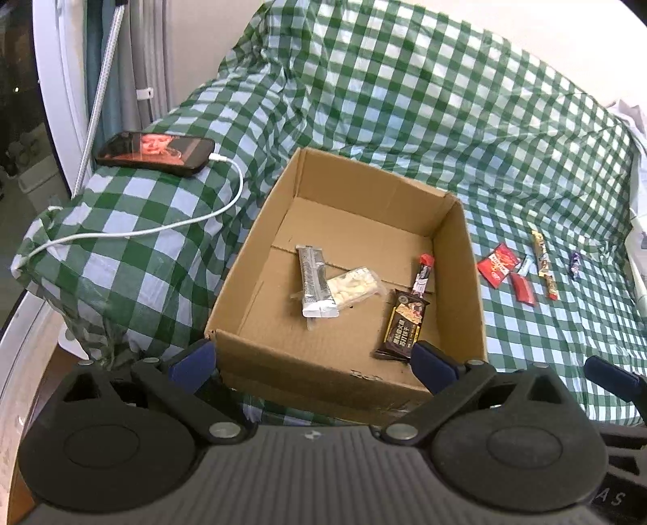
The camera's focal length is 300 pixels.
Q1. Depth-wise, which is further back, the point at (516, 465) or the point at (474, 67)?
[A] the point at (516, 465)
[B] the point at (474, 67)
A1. B

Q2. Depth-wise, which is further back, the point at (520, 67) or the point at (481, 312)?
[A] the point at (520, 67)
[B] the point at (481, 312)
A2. A

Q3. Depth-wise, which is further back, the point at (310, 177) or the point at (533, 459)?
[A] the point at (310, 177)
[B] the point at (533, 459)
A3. A

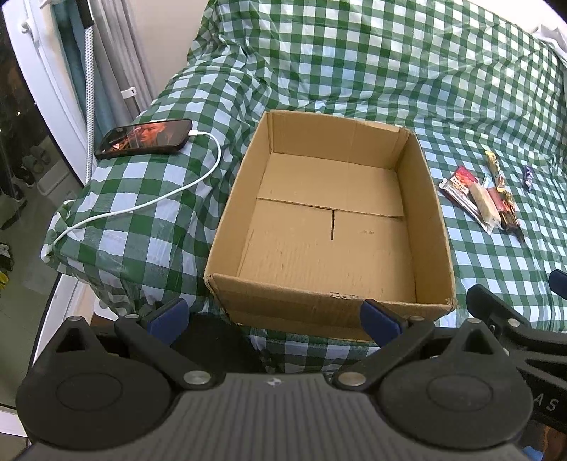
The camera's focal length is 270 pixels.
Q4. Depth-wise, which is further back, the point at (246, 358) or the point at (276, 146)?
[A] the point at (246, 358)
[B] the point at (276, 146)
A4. B

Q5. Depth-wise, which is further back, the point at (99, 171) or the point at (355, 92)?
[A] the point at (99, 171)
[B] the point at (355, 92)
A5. B

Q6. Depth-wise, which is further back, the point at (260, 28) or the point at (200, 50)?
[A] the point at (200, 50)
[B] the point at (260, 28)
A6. A

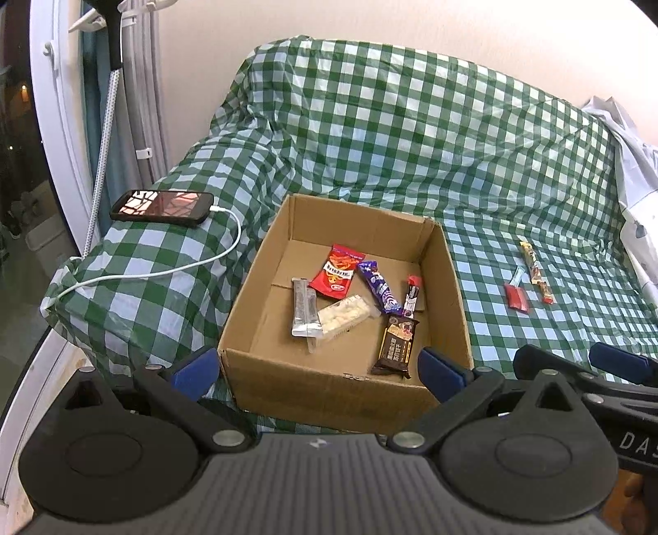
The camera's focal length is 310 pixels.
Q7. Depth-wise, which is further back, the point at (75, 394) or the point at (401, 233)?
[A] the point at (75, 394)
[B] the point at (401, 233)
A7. B

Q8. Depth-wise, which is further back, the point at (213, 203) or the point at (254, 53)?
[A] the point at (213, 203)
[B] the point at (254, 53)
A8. B

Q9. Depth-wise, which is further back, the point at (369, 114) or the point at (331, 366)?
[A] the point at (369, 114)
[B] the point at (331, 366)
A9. A

